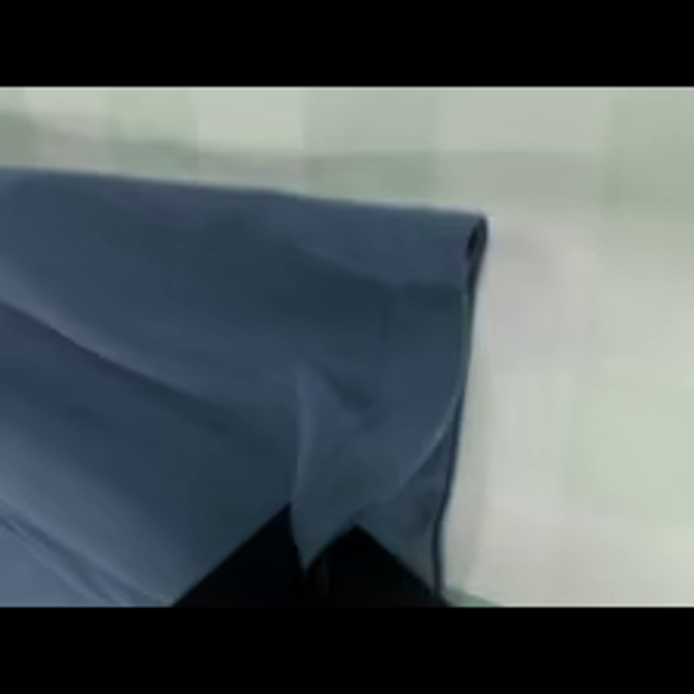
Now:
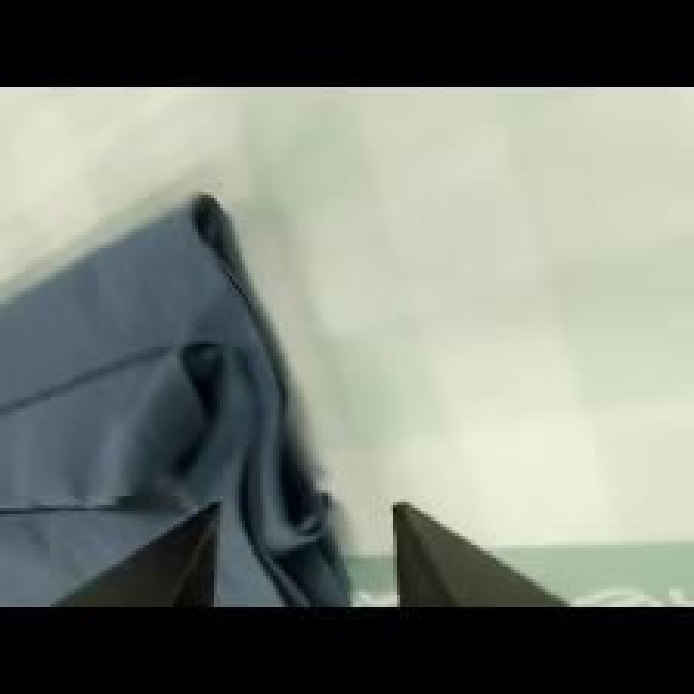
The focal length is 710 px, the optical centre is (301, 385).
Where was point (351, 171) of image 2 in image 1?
out of view
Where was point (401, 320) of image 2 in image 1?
[662, 395]
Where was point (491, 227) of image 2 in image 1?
out of view
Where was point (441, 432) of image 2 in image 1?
[644, 528]
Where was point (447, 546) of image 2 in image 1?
on the gripper
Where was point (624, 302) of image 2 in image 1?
out of view
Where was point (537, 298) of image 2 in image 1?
out of view
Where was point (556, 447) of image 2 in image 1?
out of view
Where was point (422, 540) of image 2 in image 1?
on the gripper
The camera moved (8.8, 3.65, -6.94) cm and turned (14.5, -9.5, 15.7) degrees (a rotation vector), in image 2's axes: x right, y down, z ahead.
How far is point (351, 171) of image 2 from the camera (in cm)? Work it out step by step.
In image 1: out of view, so can't triangulate
Estimated depth ≈ 21.9 cm
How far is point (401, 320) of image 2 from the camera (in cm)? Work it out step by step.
In image 1: (662, 395)
Lens distortion: small
Without the rotation = (662, 395) rotated by (-14.5, 9.5, -15.7) degrees = (847, 458)
Parallax in x = 847 - 401 = 446 px
Pixels from centre = 847 - 301 = 546 px
Depth = (focal length · move right - pixels from centre · move ahead) / parallax = (710 · 8.8 - 546 · (-6.94)) / 446 = (6248 - (-3789.24)) / 446 = 10037.24 / 446 = 22.5 cm
